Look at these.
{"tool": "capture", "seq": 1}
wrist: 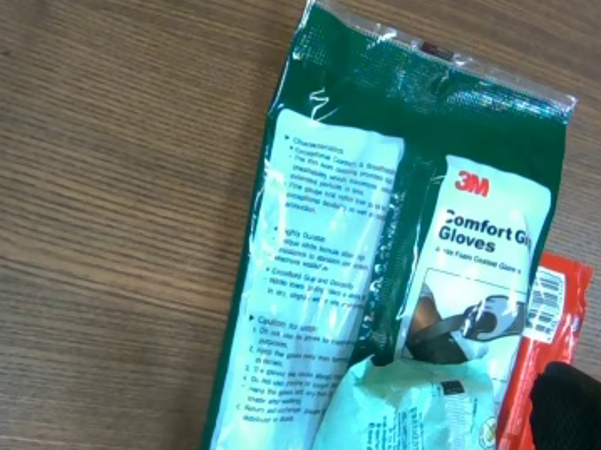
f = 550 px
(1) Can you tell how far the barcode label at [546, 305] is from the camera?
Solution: Around 25.0 cm
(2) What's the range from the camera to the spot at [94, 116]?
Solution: Around 18.8 cm
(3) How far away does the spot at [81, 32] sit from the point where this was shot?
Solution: Around 18.4 cm
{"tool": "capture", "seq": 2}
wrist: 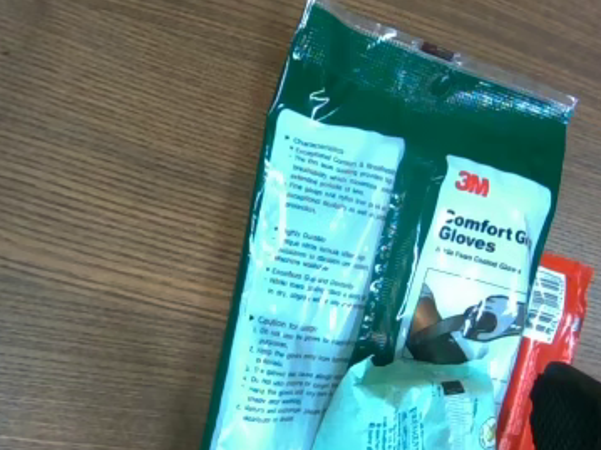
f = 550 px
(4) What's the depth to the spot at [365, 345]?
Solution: Around 21.5 cm
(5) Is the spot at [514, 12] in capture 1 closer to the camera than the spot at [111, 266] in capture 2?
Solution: No
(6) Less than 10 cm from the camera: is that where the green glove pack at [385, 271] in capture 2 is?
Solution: No
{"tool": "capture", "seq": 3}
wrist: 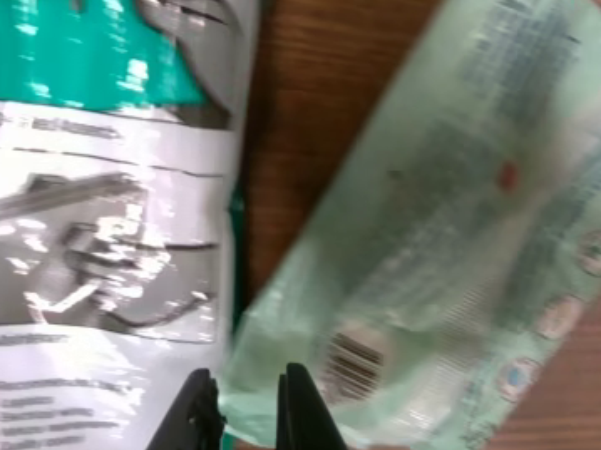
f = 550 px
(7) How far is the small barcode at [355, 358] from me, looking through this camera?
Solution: Around 12.0 cm
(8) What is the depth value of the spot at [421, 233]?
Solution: Around 12.0 cm
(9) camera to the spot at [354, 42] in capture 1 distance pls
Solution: Around 21.1 cm
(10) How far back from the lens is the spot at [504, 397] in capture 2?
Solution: Around 24.0 cm
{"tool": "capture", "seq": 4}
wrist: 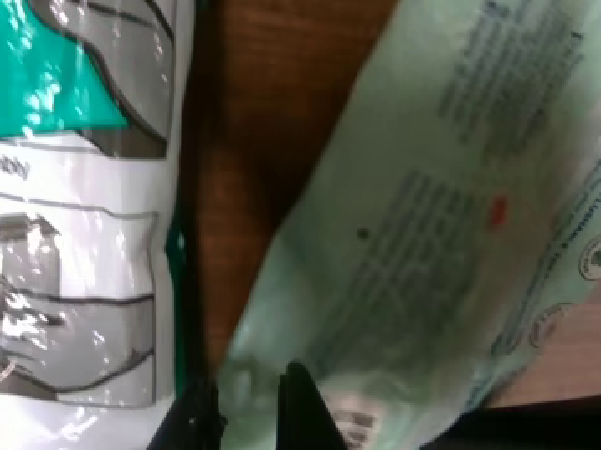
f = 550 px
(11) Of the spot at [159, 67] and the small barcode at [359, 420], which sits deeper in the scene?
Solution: The small barcode at [359, 420]
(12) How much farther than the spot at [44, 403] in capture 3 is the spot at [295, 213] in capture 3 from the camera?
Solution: Around 2.2 cm
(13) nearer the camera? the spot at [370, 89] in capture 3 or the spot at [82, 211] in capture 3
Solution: The spot at [82, 211] in capture 3
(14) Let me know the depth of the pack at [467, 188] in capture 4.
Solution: Around 12.4 cm
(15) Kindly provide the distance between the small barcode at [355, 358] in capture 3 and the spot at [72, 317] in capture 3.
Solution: Around 6.1 cm
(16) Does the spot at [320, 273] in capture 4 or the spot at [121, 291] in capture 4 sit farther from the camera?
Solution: The spot at [320, 273] in capture 4
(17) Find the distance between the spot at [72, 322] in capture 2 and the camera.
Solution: Around 18.9 cm
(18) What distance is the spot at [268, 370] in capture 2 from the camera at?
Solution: Around 19.7 cm
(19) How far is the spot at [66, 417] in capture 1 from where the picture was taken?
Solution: Around 19.0 cm
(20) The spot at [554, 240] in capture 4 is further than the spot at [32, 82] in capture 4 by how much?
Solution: Around 5.9 cm
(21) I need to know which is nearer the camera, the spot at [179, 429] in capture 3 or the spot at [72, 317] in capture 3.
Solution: The spot at [179, 429] in capture 3
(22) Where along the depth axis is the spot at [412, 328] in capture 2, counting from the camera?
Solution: Around 22.4 cm
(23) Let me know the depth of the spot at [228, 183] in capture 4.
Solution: Around 10.8 cm
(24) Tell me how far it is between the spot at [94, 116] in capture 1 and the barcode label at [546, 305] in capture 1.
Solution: Around 20.5 cm
